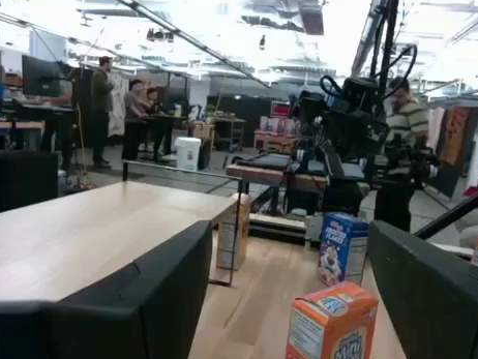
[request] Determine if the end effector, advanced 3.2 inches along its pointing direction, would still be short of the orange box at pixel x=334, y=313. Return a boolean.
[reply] True
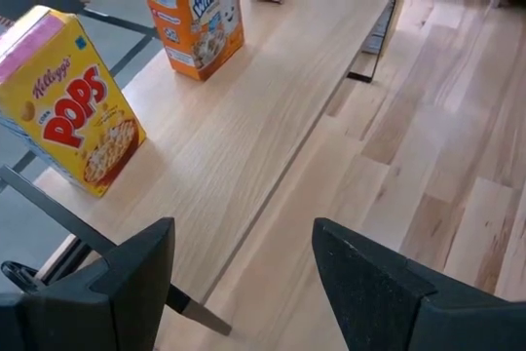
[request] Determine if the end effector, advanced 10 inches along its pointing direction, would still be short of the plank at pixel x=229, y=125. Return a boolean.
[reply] False
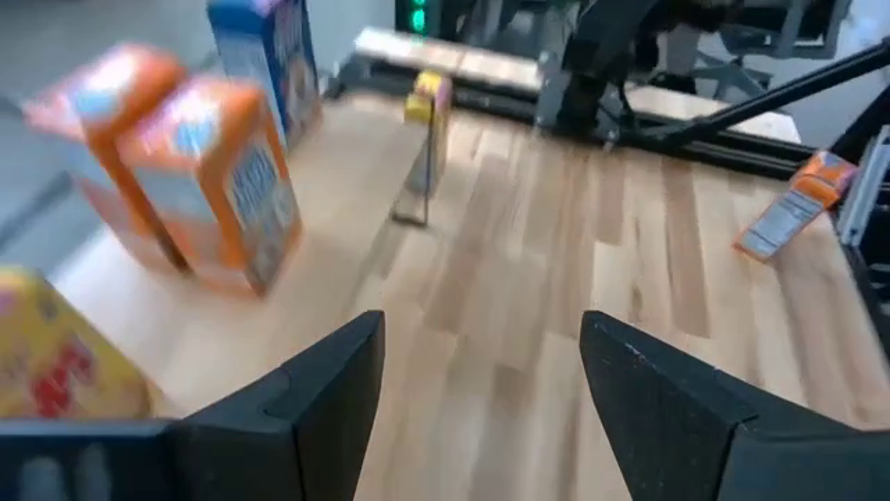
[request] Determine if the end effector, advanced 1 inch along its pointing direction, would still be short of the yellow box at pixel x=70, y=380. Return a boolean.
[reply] True
